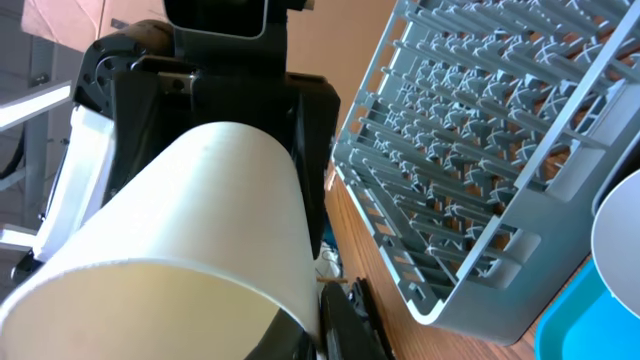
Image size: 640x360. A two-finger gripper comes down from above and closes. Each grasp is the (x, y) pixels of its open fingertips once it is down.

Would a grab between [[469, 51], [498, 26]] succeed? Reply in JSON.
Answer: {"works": false, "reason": "misses"}

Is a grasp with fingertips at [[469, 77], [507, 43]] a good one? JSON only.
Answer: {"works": true}

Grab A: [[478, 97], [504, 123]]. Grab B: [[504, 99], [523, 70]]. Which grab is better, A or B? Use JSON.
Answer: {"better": "A", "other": "misses"}

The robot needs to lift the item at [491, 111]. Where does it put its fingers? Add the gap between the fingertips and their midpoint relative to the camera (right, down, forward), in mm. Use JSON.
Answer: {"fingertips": [[483, 121], [500, 95]], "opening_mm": 38, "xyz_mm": [229, -92, 425]}

